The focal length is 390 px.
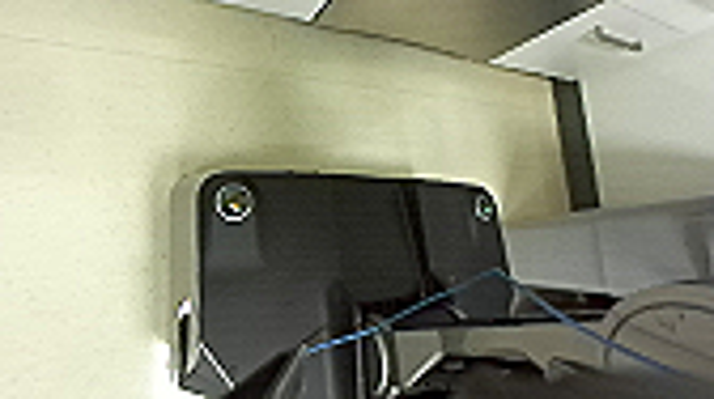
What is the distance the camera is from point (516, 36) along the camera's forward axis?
107.9 centimetres

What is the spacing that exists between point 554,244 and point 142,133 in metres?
1.082

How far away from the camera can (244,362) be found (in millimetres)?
539

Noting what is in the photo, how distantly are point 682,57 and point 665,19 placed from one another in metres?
0.245

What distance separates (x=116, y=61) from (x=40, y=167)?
0.843 feet

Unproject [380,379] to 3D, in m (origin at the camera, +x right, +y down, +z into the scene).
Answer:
(0.033, 0.256, 0.546)

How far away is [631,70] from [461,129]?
0.646 metres

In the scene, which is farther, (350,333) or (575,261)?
(575,261)

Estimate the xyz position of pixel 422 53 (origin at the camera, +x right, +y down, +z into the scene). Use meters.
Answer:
(0.212, -0.474, 1.239)

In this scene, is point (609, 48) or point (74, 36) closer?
point (74, 36)

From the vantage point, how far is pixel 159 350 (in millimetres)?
749

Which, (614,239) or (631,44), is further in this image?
(631,44)

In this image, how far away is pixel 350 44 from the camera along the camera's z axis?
1095 millimetres

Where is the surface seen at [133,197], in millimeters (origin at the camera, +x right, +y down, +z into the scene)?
(-446, -5, 770)

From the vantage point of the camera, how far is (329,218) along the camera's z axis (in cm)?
65.4

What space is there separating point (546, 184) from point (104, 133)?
1.440 metres

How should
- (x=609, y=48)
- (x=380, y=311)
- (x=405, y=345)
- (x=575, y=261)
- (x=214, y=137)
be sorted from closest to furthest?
(x=405, y=345) < (x=380, y=311) < (x=214, y=137) < (x=575, y=261) < (x=609, y=48)

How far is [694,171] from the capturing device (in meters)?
1.212

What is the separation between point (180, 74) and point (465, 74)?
919mm

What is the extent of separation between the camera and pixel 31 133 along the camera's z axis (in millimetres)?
712

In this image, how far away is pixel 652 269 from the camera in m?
0.874

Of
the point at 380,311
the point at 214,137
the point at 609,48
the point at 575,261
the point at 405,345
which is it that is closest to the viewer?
the point at 405,345

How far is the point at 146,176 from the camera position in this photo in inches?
30.96
